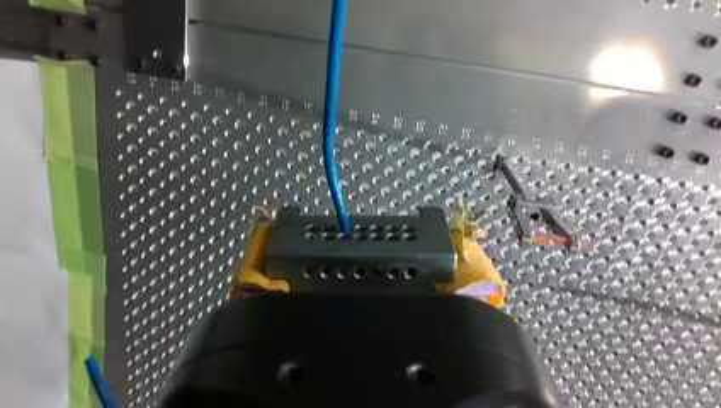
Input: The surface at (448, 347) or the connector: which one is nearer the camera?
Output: the surface at (448, 347)
